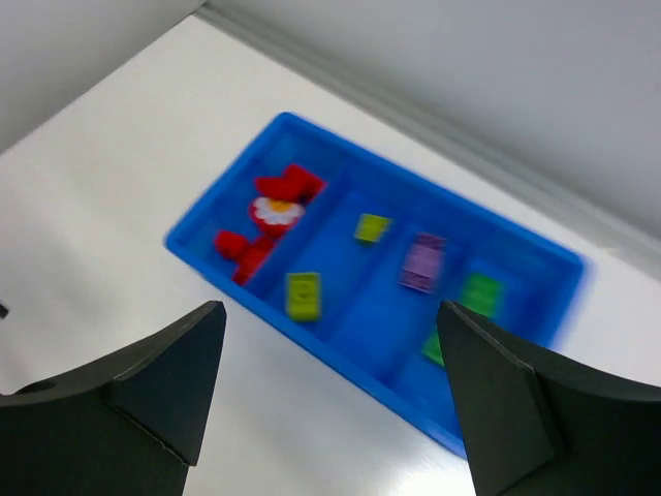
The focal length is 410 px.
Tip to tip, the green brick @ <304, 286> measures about 0.05 m.
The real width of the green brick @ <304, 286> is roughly 0.04 m.
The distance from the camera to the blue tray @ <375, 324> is 0.42 m.
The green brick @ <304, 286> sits 0.42 m from the camera.
